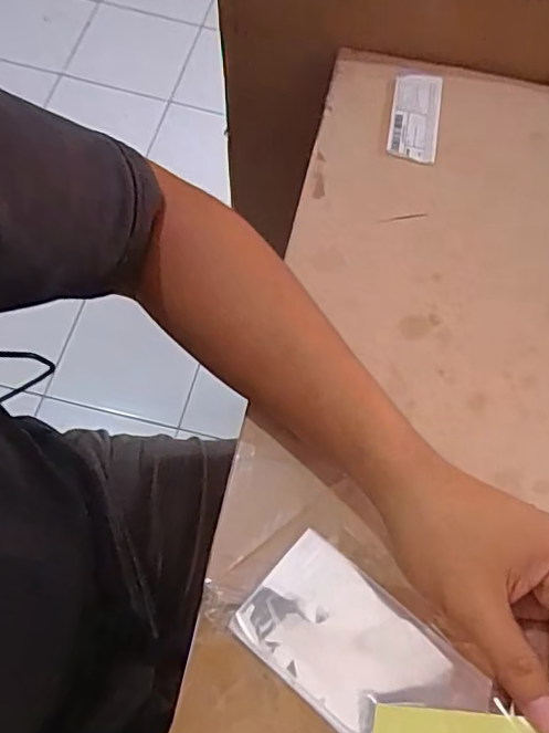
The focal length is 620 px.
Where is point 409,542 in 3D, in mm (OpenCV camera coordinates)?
(65, 85, 288)

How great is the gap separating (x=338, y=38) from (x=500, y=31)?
140 mm

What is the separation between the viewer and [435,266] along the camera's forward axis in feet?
1.493

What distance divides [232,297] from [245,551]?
0.152 meters

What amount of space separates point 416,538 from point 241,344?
157 mm

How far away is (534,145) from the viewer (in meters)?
0.508

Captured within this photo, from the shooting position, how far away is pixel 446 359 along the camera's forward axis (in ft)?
1.373

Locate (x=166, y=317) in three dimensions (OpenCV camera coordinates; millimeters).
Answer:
(-70, -31, 415)

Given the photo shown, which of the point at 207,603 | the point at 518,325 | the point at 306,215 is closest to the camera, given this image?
the point at 207,603

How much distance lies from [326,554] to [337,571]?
0.039 ft

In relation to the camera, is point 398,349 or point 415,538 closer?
point 415,538

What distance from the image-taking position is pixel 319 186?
0.496 m

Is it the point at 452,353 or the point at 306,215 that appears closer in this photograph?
the point at 452,353

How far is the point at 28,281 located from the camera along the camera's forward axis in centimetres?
36.8

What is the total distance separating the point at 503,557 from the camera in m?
0.268

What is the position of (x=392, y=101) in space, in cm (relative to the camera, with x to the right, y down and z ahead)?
(9.9, -21.7, 53.1)

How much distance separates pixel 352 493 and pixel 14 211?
24.3 cm

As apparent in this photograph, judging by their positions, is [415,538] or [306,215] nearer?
[415,538]

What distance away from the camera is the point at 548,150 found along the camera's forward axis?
50.7cm

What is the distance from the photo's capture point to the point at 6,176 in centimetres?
32.3

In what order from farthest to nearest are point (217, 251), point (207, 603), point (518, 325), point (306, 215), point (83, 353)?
1. point (83, 353)
2. point (306, 215)
3. point (518, 325)
4. point (217, 251)
5. point (207, 603)

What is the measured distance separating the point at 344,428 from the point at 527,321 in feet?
0.644

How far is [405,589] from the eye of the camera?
0.349 meters
